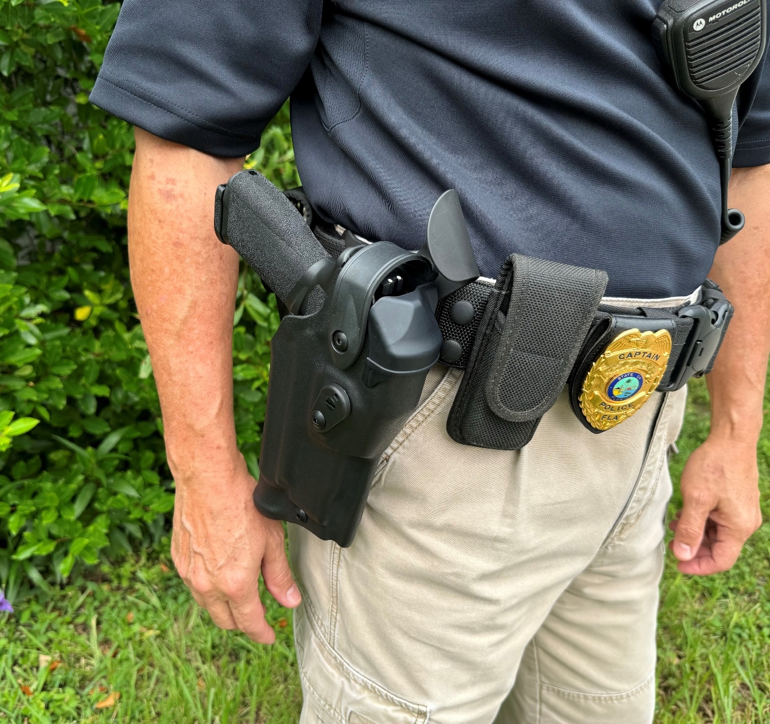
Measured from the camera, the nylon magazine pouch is 68.4 cm away.
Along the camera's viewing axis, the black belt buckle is 76.3 cm out.
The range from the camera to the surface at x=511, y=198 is 70.7 cm.
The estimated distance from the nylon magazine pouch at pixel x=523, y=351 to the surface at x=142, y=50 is 32.8 cm.
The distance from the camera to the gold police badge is 71.9 cm.
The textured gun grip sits 68.3 cm from the camera.
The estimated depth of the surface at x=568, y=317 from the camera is 68.1 cm.
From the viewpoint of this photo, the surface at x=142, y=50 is 69.4 cm away.
